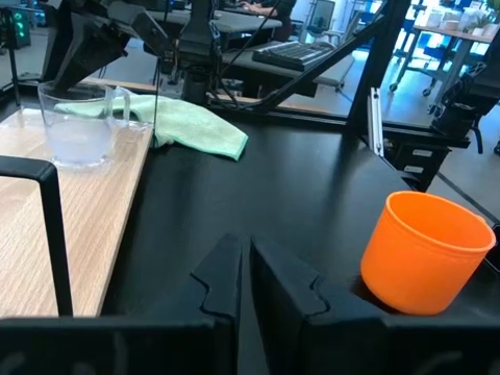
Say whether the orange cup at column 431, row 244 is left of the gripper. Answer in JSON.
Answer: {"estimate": false}
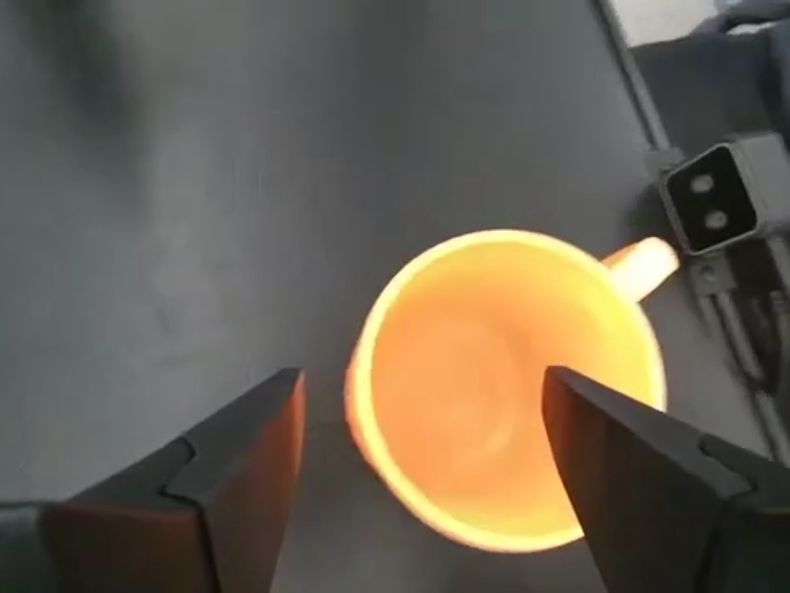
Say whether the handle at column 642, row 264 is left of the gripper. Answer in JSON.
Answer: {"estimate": false}
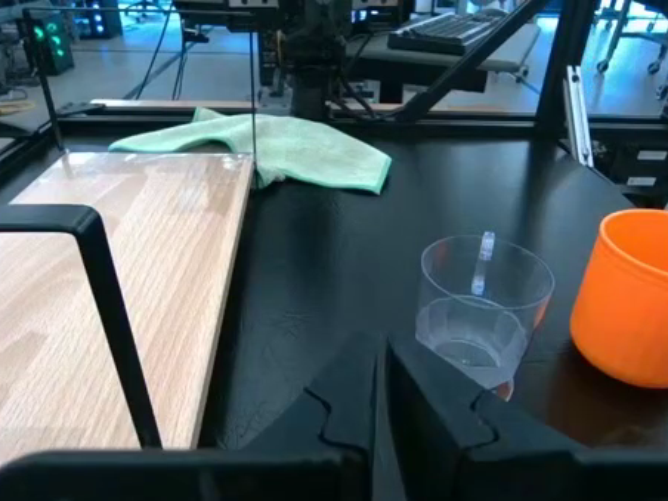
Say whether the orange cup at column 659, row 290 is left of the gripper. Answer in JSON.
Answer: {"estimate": false}
